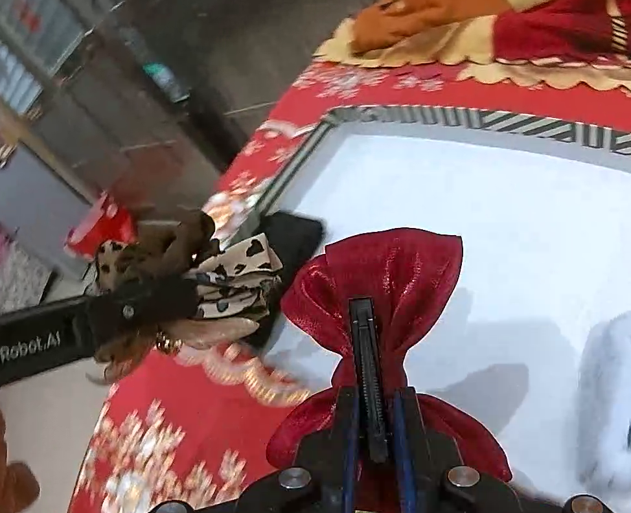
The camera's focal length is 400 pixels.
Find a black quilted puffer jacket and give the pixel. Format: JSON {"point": null}
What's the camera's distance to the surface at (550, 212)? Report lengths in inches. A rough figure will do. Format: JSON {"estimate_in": 9}
